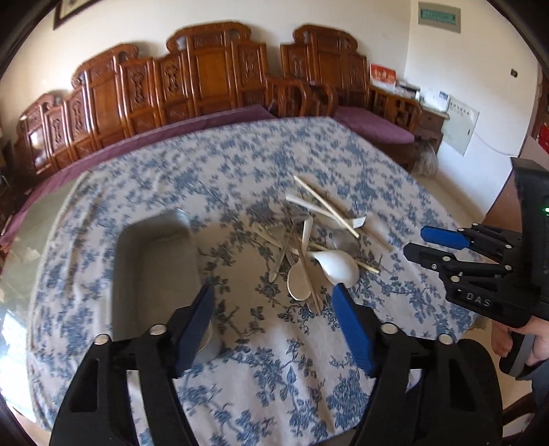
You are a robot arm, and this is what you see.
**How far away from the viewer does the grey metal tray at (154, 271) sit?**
280 millimeters.

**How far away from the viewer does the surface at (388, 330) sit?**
75 millimeters.

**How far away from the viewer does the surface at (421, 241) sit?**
324 millimeters.

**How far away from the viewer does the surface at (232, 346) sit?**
218 millimeters.

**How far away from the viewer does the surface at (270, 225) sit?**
346 millimeters.

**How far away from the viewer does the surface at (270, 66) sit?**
1071 millimeters.

